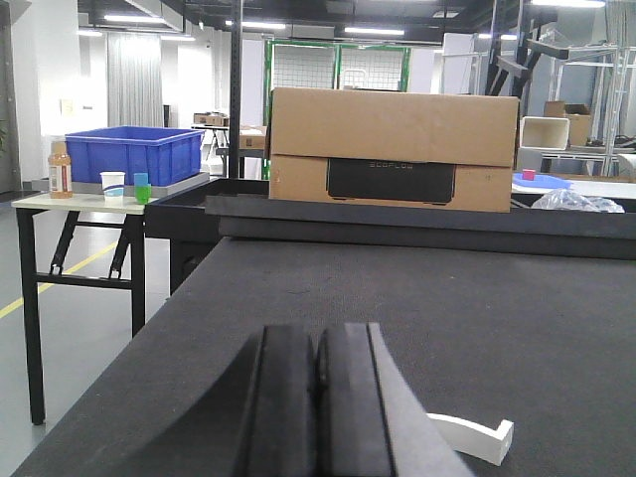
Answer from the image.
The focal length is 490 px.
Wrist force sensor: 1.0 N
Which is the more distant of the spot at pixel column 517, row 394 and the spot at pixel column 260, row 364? The spot at pixel column 517, row 394
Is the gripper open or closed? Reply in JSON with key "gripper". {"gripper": "closed"}
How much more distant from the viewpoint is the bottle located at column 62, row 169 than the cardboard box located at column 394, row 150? 463 mm
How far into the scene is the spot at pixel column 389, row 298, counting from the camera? 654 mm
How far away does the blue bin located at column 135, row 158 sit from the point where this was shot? 1470 mm
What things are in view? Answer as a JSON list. ["cardboard boxes", "blue bin", "bottle", "white cup", "green object", "small table", "dark work surface", "clear plastic bag", "white object", "gripper"]
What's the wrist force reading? 1.0 N
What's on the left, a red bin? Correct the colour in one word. Blue
